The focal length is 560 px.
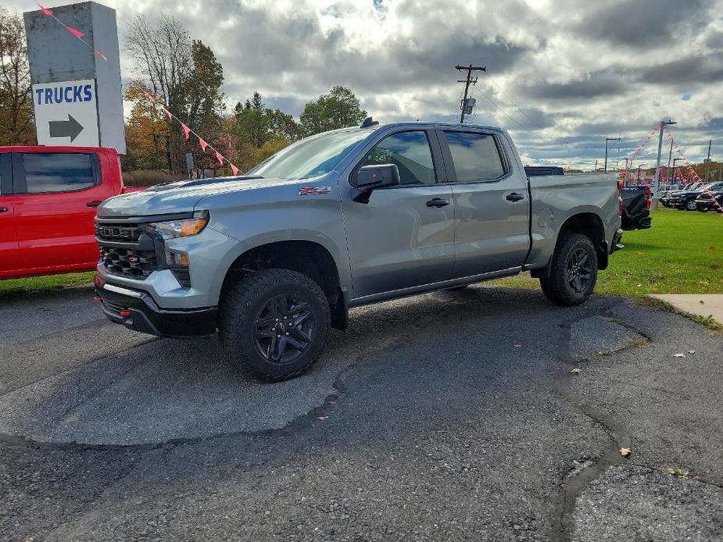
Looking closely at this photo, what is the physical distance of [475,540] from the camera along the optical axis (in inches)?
89.0

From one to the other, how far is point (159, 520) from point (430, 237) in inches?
122

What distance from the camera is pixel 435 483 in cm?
268

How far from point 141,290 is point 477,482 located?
8.16 ft

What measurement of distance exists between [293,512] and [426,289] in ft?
9.05

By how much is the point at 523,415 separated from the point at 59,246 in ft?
19.4

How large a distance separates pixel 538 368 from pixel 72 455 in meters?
3.19

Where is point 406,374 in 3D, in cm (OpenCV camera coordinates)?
(33, 77, 418)

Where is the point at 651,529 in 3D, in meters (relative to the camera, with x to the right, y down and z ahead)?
(1.20, 1.07, 2.32)

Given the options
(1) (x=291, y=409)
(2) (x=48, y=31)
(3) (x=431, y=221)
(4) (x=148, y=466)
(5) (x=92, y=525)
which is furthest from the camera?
(2) (x=48, y=31)

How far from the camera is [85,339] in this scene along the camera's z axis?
5.28m

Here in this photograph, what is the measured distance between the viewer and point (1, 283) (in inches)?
333

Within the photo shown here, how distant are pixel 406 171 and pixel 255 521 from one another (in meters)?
3.14

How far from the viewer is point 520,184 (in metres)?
5.57

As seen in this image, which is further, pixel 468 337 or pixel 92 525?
pixel 468 337

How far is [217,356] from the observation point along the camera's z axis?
4.65 m

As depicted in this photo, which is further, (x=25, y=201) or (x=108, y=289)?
(x=25, y=201)

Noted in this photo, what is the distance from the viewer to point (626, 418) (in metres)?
3.38

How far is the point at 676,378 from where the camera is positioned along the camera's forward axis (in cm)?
406

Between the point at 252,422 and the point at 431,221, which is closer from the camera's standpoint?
the point at 252,422

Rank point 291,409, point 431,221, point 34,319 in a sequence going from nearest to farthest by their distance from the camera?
point 291,409
point 431,221
point 34,319

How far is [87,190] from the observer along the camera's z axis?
23.2ft

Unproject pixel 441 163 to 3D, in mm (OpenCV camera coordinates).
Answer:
(710, -957, 5004)
